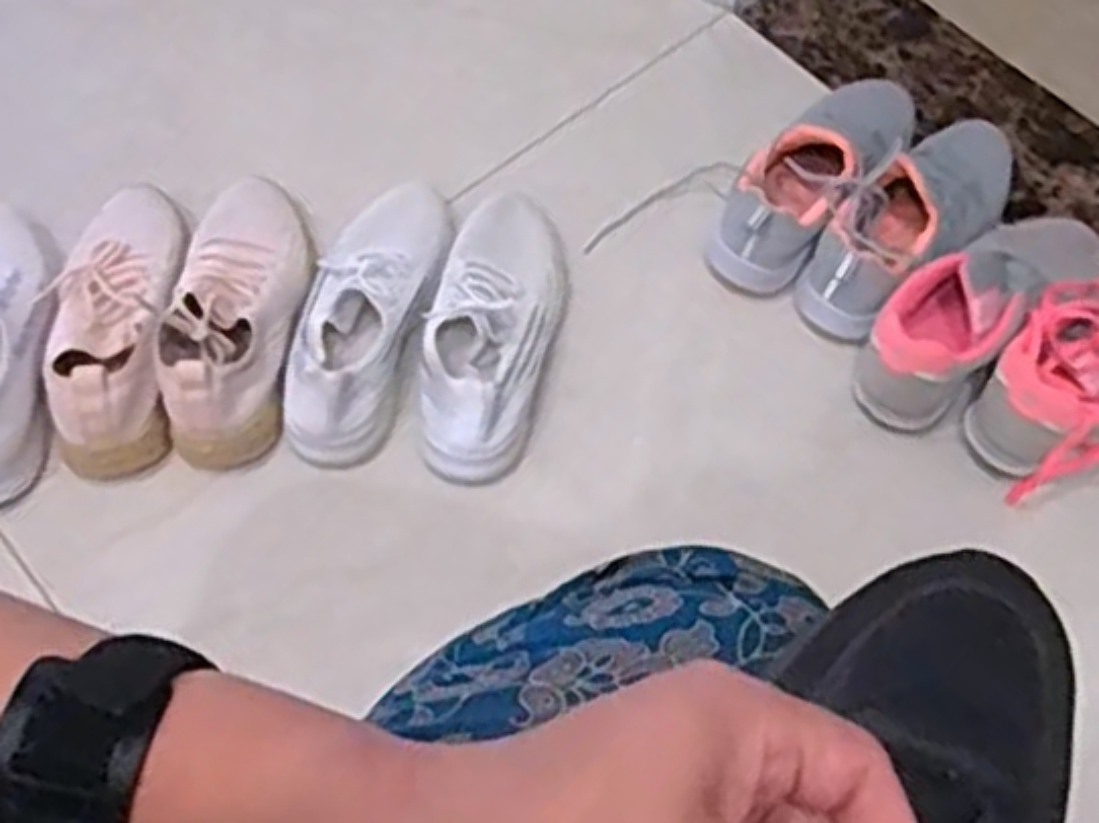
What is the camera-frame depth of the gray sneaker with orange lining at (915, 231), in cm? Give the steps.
Opposite edges: (799, 316), (1007, 136)
Real span across the view ≈ 22.5 cm
Apparent span = √((1007 − 799)² + (316 − 136)²) = 275 px
Focal length ≈ 1260 px
Depth = focal length × real span / apparent span = 1260 × 22.5 / 275 = 103.1 cm
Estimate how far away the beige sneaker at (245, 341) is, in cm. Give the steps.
Opposite edges: (263, 178), (199, 468)
Real span across the view ≈ 22.4 cm
Apparent span = √((263 − 199)² + (468 − 178)²) = 297 px
Depth = focal length × real span / apparent span = 1260 × 22.4 / 297 = 95.0 cm
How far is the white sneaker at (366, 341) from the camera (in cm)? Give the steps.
Opposite edges: (409, 182), (316, 465)
Real span across the view ≈ 23.0 cm
Apparent span = √((409 − 316)² + (465 − 182)²) = 298 px
Depth = focal length × real span / apparent span = 1260 × 23.0 / 298 = 97.2 cm
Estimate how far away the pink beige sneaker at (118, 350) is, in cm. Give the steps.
Opposite edges: (125, 187), (99, 480)
Real span across the view ≈ 22.1 cm
Apparent span = √((125 − 99)² + (480 − 187)²) = 294 px
Depth = focal length × real span / apparent span = 1260 × 22.1 / 294 = 94.7 cm
